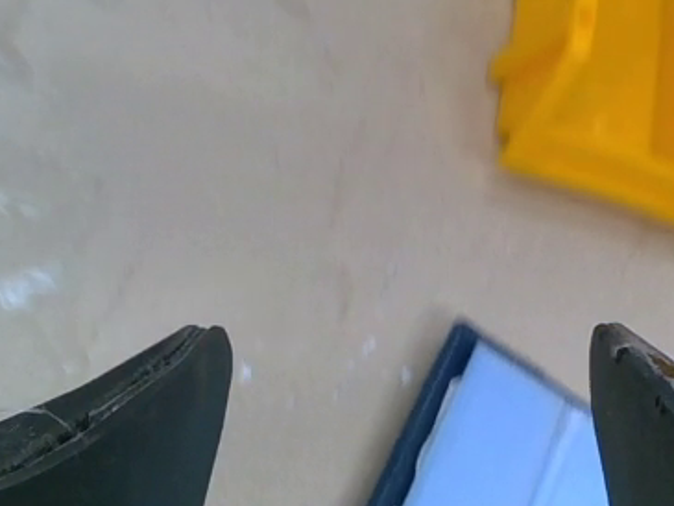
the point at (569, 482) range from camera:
36.5 cm
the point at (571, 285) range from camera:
39.0 cm
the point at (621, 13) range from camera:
42.2 cm
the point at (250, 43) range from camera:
34.8 cm
